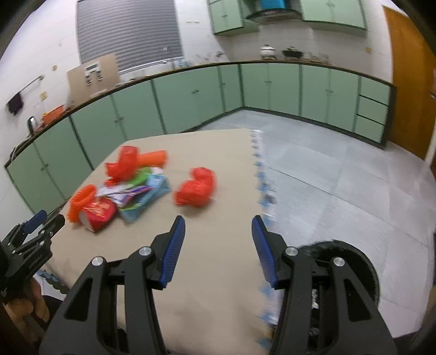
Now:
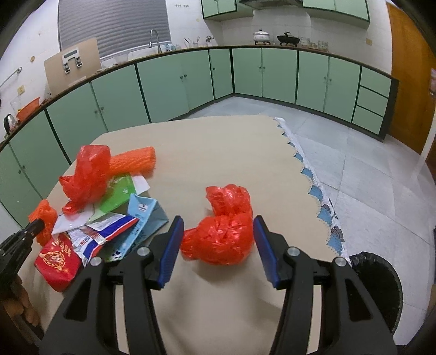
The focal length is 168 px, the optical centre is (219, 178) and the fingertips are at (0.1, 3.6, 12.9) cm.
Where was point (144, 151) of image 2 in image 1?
[160, 152]
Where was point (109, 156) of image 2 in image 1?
[138, 154]
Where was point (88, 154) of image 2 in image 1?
[126, 150]
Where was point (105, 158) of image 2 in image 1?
[135, 155]
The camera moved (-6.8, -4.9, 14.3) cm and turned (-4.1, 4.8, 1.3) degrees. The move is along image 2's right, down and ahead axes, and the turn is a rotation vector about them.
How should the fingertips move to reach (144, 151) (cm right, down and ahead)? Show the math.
In image 1: (160, 152)
Lens distortion: small
Corrected for the turn = (160, 152) rotated by (4.1, -4.8, -1.3) degrees = (142, 140)
Disparity in y = 140 − 151 = -11 px
Pixels from centre = 140 − 178 = -38 px
Depth = (focal length × move down − pixels from centre × move ahead) / disparity = (168 × (-4.9) − (-38) × 14.3) / (-11) = (-823.2 − (-543.4)) / (-11) = -279.8 / (-11) = 25.4 cm
Right of the camera ≈ -12.3 cm
Down from the camera ≈ -4.4 cm
Offset = (right, down, depth) − fingertips = (-12.3, -4.4, 25.4) − (0.1, 3.6, 12.9) = (-12.4, -8.0, 12.5) cm
Between the fingers? no
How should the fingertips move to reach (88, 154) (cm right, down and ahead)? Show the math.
In image 1: (126, 150)
Lens distortion: too large to triangulate
Depth by eye ≈ 16.4 cm
Right of the camera ≈ -16.7 cm
Down from the camera ≈ -3.1 cm
Offset = (right, down, depth) − fingertips = (-16.7, -3.1, 16.4) − (0.1, 3.6, 12.9) = (-16.8, -6.7, 3.5) cm
Between the fingers? no
